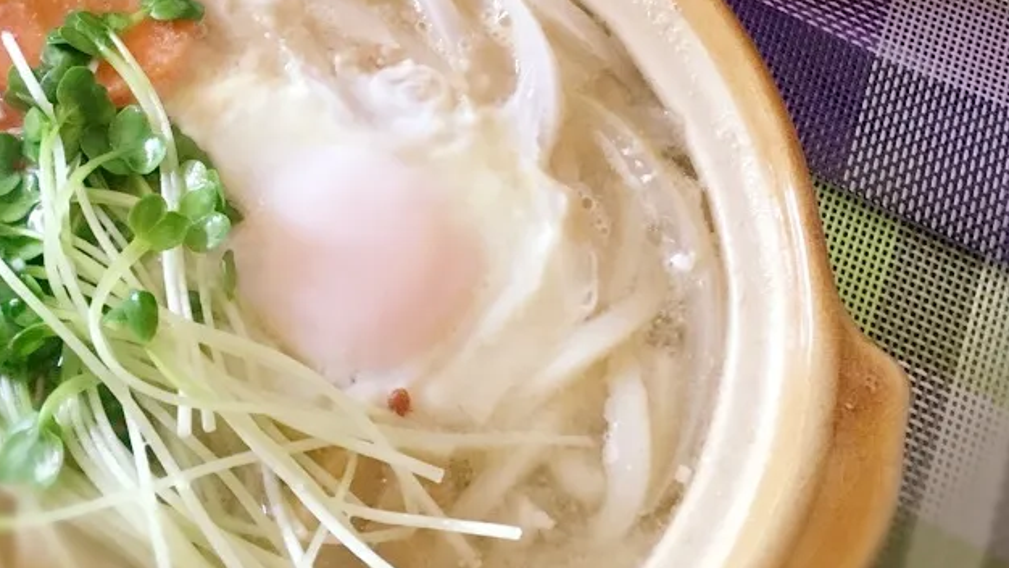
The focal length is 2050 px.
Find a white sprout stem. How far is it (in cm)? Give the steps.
Location: (165, 181)
Opposite edges: (113, 33), (187, 433)
Size in the image = √((187 − 113)² + (433 − 33)²) = 407 px
Real size ≈ 6.7 cm
Distance from the camera = focal length × real size ÷ size in the image = 2050 × 6.7 ÷ 407 = 33.7 cm
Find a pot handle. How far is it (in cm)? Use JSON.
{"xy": [837, 512], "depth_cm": 31.4}
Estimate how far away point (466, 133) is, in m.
0.35
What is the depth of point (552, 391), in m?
0.34
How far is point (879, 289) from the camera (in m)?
0.40
